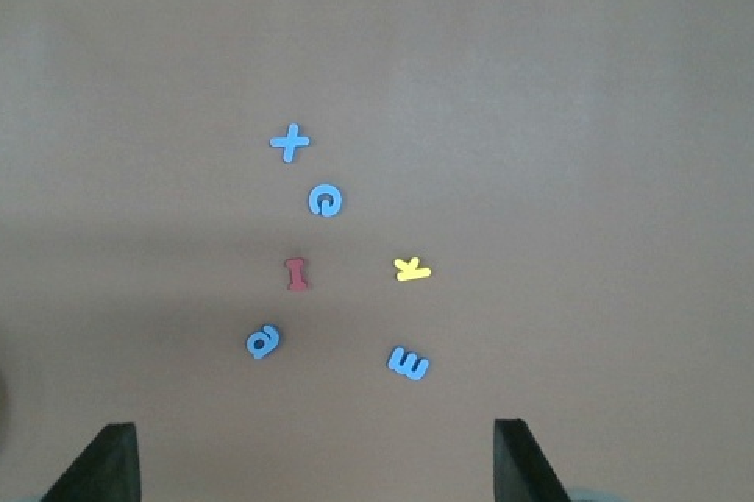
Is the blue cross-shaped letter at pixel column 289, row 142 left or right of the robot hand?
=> Left.
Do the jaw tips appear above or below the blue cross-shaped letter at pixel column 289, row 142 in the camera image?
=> Below.
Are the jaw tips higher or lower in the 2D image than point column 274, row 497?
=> Higher.
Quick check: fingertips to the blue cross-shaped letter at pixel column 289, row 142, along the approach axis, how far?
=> 43.4 centimeters.
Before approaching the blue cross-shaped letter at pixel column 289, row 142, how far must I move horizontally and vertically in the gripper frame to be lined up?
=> 5.1 centimeters left / 7.7 centimeters up.
